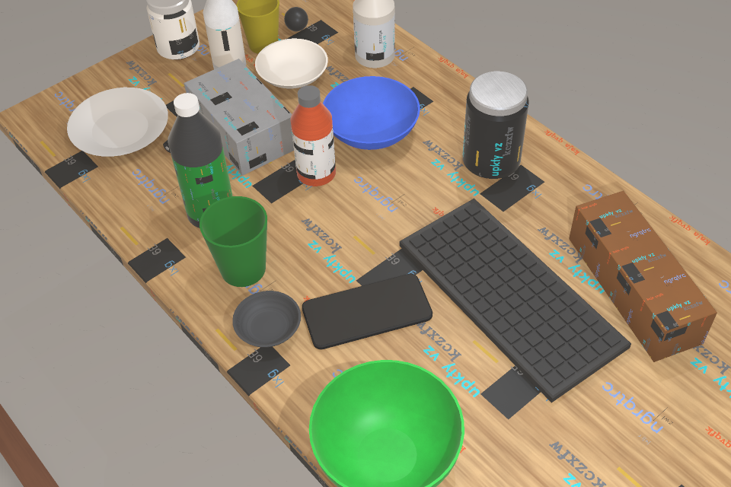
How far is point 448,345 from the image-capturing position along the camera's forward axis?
1191 millimetres

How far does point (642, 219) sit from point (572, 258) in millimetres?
106

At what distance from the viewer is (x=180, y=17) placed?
1.493 meters

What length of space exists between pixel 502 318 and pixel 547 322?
0.180 ft

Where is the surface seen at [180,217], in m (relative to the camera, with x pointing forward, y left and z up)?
(1.339, 0.259, 0.037)

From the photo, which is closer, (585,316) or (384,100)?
(585,316)

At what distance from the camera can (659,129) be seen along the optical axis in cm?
232.9

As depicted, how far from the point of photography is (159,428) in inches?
72.66

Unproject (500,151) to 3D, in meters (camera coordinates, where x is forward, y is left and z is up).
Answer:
(1.319, -0.187, 0.127)

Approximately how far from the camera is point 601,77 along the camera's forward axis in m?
2.455

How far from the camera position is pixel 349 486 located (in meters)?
1.048

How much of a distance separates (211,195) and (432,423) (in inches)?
16.91

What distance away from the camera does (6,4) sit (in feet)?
8.936

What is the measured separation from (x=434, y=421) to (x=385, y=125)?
516 millimetres

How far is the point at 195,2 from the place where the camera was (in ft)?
8.878

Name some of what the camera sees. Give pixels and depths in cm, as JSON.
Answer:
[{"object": "cup", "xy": [260, 22], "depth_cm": 150.1}]

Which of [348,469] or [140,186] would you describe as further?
[140,186]

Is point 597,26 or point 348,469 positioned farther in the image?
point 597,26
